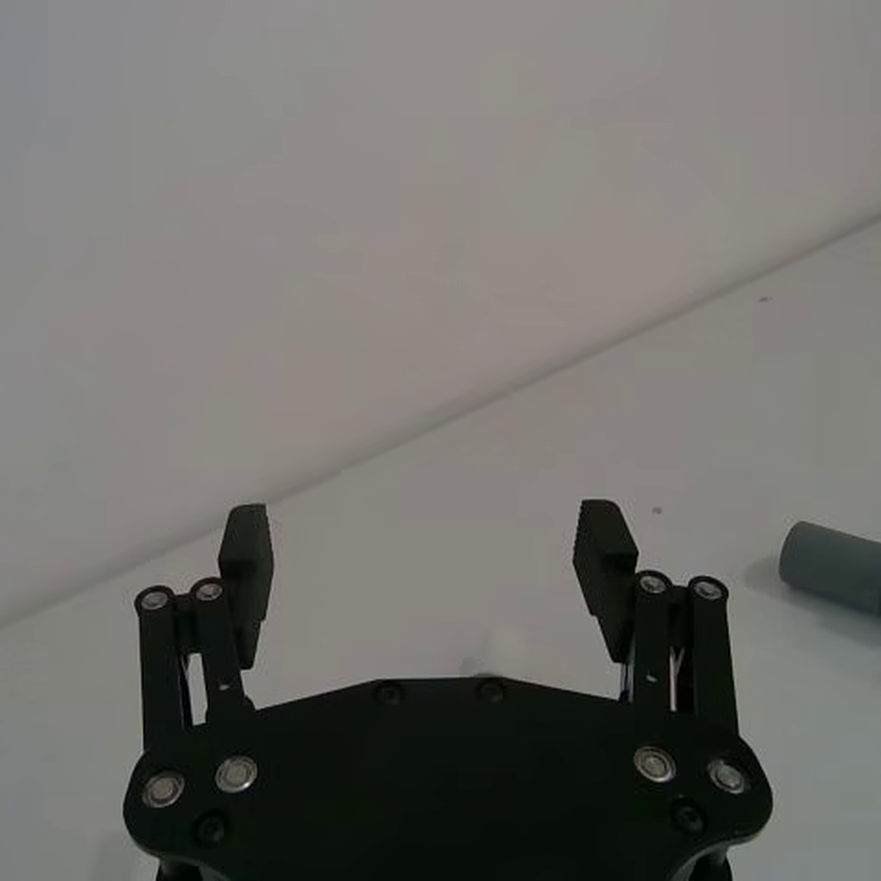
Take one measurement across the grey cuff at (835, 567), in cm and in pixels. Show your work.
Actual size ~ 2.5 cm
Opposite edges: (828, 595), (845, 535)
Apparent size = sqrt((845 - 828)**2 + (595 - 535)**2) = 62 px
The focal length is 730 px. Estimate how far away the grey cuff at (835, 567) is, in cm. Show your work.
Distance from the camera = focal length * actual size / apparent size = 730 * 2.5 / 62 = 29.4 cm
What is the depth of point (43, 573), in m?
0.384
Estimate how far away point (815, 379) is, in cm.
44.8
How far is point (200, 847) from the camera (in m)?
0.088
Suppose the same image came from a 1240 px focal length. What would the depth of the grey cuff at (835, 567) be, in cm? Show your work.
Distance from the camera = focal length * actual size / apparent size = 1240 * 2.5 / 62 = 50.0 cm
